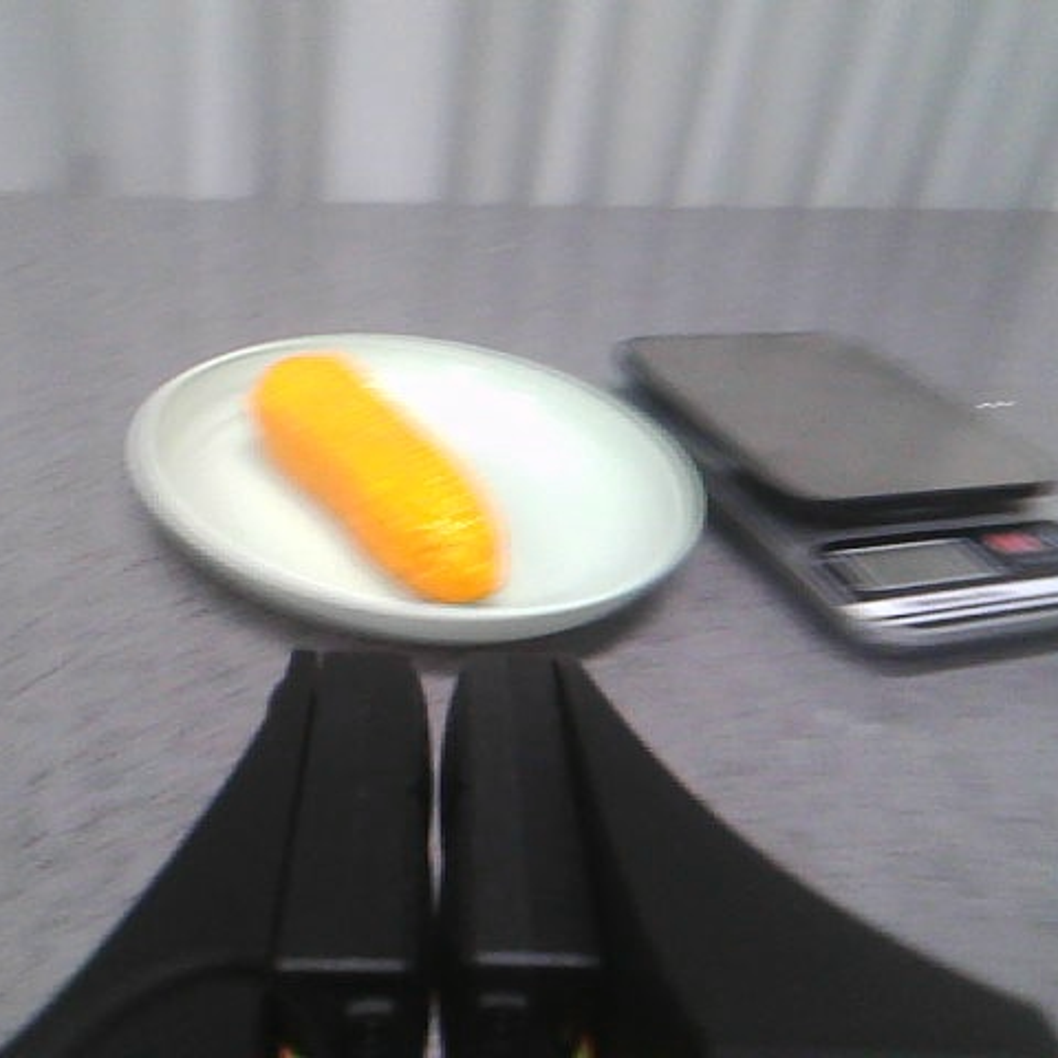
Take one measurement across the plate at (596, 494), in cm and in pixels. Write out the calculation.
Physical size ≈ 19.6 cm
Opposite edges: (128, 466), (702, 510)
Apparent size = √((702 - 128)² + (510 - 466)²) = 576 px
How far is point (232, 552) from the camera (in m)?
0.323
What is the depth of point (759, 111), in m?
0.867
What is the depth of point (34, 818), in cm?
26.2
